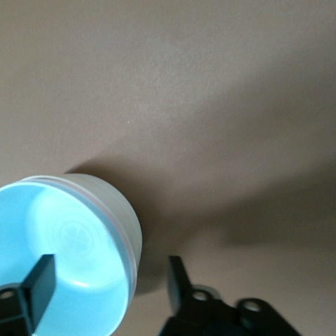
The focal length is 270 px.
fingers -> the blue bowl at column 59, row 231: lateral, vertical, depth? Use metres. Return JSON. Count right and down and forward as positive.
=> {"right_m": -0.044, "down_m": -0.006, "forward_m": 0.048}
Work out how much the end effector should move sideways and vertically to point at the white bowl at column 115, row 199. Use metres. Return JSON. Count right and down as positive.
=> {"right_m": 0.000, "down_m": -0.035}
